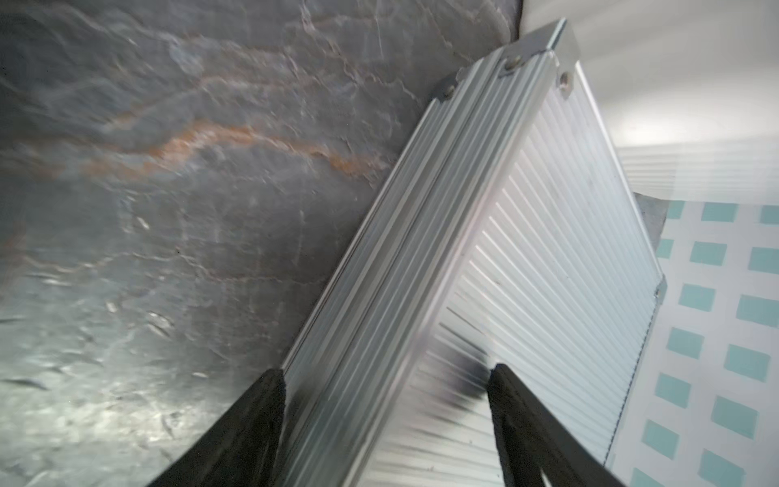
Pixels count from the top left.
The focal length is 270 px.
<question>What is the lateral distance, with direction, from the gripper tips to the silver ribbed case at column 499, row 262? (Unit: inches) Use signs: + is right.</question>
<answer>+1.5</answer>
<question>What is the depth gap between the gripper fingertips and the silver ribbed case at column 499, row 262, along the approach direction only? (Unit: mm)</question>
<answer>17</answer>
